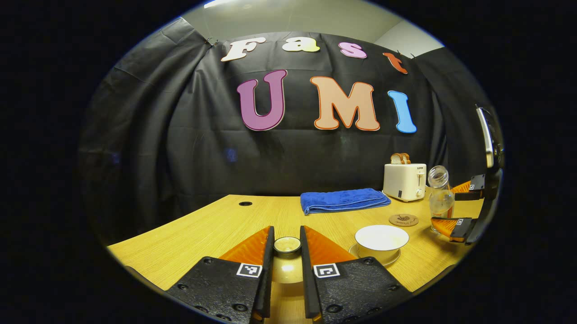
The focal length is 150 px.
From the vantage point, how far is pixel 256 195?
2.178 ft

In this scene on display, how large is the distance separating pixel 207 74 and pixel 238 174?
68.2cm

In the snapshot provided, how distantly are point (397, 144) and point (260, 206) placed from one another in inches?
29.88

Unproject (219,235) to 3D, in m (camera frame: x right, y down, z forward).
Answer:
(-0.150, 0.180, 0.260)

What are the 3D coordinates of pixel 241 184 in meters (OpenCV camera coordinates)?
(-0.217, 0.109, 0.662)

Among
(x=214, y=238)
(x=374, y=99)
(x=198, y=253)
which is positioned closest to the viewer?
(x=198, y=253)

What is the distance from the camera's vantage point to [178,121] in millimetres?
489

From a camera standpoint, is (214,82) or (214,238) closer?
(214,238)

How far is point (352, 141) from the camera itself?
620 mm

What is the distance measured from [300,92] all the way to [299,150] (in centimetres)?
33.4

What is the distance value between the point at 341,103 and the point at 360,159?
0.321 metres

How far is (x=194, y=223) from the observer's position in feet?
0.980

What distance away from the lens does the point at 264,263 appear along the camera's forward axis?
0.242 feet

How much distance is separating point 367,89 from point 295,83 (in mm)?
398

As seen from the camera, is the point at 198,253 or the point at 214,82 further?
the point at 214,82

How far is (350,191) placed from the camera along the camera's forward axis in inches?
23.33

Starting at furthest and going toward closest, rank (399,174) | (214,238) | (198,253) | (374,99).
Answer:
(374,99), (399,174), (214,238), (198,253)

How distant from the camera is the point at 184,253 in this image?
0.159 metres

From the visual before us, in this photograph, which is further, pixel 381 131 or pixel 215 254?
pixel 381 131

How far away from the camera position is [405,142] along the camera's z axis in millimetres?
594

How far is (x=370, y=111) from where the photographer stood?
603 millimetres

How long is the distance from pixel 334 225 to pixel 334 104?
58.6 cm

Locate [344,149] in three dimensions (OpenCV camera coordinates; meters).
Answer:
(0.263, -0.077, 0.625)
